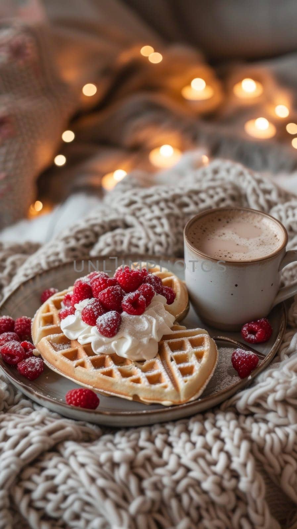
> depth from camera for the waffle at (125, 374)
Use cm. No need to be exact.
59 cm
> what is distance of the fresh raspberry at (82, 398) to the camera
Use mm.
566 mm
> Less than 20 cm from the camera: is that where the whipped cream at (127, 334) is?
nope
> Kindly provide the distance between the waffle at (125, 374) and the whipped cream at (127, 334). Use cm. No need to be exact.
3 cm
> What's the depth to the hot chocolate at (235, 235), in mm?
660 mm
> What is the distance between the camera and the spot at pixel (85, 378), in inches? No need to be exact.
23 in
